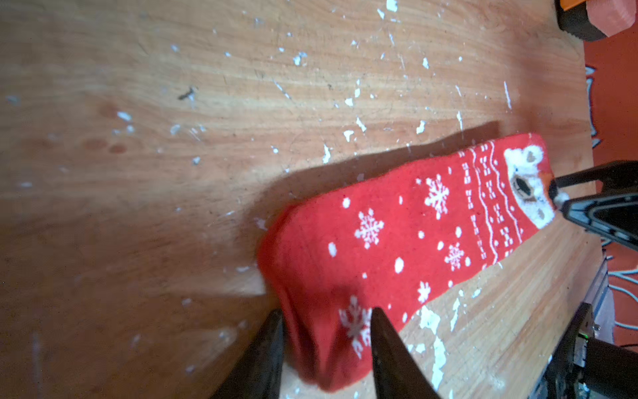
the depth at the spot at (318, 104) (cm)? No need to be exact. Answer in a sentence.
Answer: The camera sees the spot at (318, 104) at a depth of 11 cm.
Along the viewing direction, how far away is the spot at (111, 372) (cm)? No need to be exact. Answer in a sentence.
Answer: From the lens, the spot at (111, 372) is about 7 cm away.
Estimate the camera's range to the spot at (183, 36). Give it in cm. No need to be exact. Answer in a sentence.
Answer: Seen from the camera, the spot at (183, 36) lies at a depth of 8 cm.
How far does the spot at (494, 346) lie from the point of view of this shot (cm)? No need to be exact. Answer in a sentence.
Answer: The distance between the lens and the spot at (494, 346) is 20 cm.
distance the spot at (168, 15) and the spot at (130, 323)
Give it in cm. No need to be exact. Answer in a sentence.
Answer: In the real scene, the spot at (168, 15) and the spot at (130, 323) are separated by 10 cm, point to point.
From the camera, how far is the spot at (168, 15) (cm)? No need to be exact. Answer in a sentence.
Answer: From the lens, the spot at (168, 15) is about 8 cm away.
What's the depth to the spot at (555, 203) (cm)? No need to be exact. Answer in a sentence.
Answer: From the viewpoint of this photo, the spot at (555, 203) is 20 cm away.
